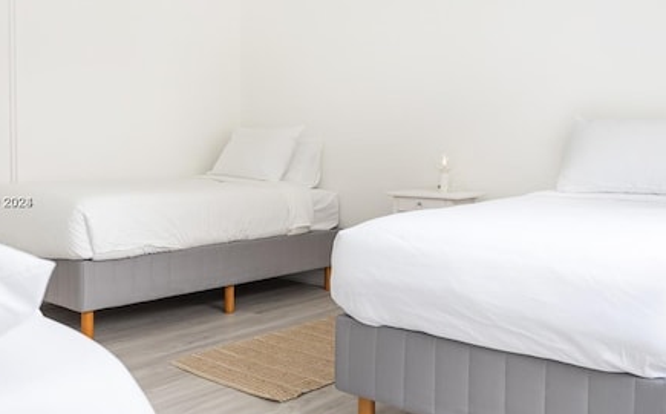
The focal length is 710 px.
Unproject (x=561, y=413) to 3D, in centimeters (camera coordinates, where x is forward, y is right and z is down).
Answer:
(172, 55, 50)

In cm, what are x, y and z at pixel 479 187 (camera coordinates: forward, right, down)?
(398, 82, -11)

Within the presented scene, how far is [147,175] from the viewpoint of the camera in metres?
4.78

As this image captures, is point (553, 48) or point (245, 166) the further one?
point (245, 166)

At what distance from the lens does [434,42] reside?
4.17m

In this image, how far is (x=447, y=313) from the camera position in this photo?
1876 millimetres

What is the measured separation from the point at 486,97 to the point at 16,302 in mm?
3445

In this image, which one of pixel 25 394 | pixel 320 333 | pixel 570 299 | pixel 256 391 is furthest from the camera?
pixel 320 333

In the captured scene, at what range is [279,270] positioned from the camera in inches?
165

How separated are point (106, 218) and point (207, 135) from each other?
193 centimetres

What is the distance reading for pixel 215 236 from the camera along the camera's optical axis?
12.4 ft

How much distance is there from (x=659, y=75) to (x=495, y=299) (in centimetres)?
209

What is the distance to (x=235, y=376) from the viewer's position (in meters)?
2.81

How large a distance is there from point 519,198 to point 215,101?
9.02 feet

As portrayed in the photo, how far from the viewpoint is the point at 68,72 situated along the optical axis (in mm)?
4277

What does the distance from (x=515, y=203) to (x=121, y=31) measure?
9.59ft

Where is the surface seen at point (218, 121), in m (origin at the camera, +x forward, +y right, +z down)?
(5.18, -0.84, -0.62)

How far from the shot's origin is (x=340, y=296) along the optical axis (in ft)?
6.95

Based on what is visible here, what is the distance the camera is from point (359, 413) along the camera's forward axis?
7.25 feet

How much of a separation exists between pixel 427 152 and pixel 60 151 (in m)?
2.21

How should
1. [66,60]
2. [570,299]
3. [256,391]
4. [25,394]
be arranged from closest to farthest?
[25,394] → [570,299] → [256,391] → [66,60]

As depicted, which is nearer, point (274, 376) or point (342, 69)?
point (274, 376)

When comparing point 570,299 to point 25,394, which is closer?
point 25,394
